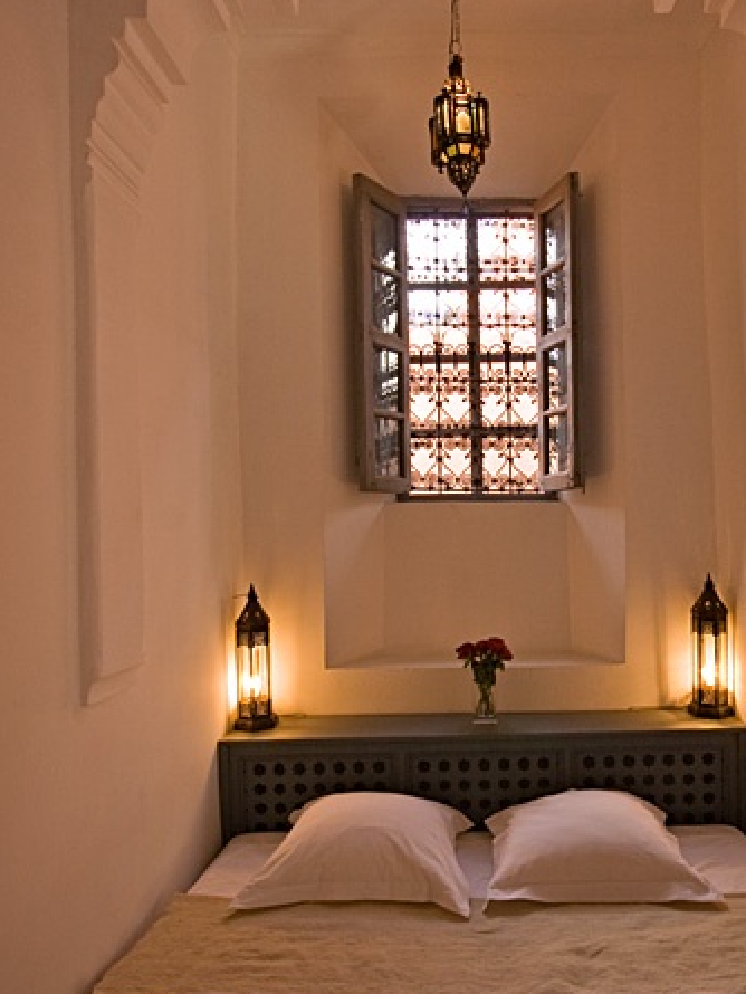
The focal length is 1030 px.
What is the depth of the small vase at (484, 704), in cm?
377.0
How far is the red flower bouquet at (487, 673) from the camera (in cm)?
376.2
